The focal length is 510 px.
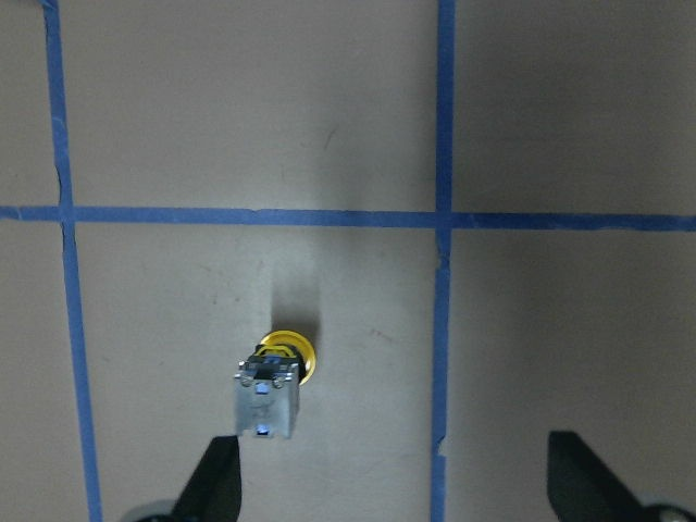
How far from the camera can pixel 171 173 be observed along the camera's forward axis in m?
0.29

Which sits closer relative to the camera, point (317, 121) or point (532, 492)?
point (317, 121)

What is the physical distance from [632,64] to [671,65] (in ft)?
0.07

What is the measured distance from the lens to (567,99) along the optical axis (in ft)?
0.92

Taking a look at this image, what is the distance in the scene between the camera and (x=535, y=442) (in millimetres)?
318

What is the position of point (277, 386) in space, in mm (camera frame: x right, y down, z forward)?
(-43, 69, 275)

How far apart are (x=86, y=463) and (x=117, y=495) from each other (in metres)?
0.03

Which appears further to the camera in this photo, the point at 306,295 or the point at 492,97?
the point at 306,295

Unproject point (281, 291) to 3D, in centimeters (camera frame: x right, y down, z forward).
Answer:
(-4.6, 2.0, 30.8)

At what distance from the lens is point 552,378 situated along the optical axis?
30.8 cm

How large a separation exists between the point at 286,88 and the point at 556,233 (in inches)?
6.87

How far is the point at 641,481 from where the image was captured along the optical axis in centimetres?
32.2

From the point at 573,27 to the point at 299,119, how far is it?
15.7cm

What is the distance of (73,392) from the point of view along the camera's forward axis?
1.068 feet

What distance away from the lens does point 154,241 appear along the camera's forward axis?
303mm

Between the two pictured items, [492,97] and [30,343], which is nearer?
[492,97]

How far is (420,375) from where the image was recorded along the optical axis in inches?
12.44

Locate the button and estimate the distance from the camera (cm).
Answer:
(275, 375), 27.9 cm
